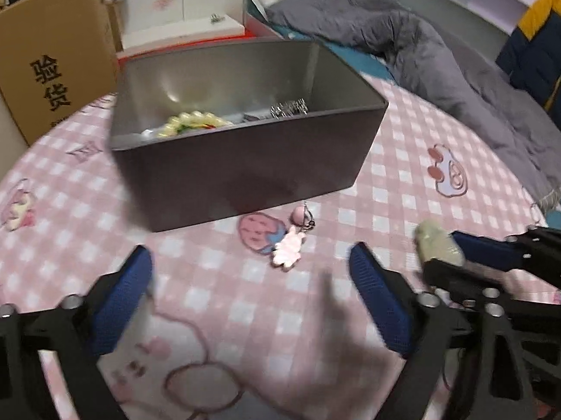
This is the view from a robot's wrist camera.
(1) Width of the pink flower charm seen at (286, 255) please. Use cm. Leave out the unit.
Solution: 1.4
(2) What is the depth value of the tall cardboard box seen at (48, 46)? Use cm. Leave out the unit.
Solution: 60.8
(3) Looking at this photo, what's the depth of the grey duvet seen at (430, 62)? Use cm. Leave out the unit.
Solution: 66.6
